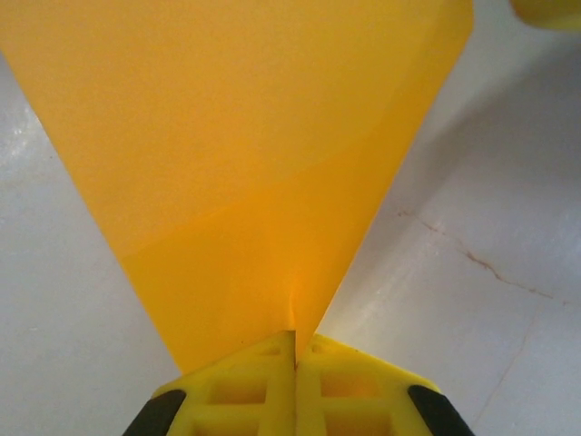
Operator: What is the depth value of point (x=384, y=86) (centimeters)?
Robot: about 9.8 centimeters
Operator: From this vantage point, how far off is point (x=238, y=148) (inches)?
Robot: about 3.6 inches
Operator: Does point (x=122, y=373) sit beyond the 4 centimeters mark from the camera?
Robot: yes
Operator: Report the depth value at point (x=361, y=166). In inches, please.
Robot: about 3.8 inches
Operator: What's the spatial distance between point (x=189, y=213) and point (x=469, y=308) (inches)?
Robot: about 3.3 inches
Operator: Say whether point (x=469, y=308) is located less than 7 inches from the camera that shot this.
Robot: yes
